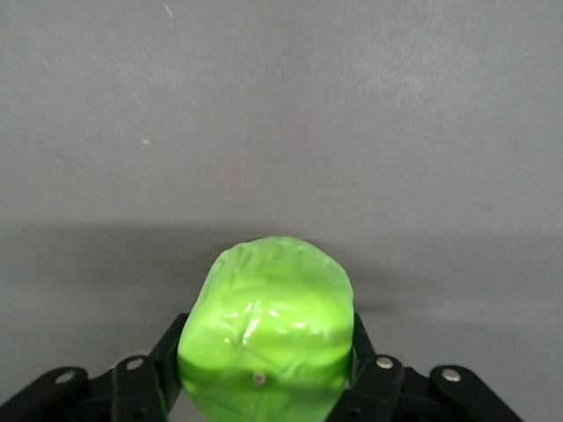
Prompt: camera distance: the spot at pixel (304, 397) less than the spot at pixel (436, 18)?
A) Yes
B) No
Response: A)

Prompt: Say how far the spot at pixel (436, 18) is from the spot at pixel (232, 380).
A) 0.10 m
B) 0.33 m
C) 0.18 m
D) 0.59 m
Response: C)

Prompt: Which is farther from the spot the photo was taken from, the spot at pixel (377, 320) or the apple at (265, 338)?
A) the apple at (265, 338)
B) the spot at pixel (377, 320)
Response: B)

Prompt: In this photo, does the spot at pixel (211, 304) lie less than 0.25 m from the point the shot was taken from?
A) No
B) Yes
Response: B)

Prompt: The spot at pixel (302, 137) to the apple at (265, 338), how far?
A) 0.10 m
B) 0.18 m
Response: A)

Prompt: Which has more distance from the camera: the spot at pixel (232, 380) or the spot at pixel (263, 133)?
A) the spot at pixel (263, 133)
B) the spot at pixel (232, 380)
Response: A)

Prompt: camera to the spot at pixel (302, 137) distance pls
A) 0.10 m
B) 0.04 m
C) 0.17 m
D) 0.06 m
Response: C)

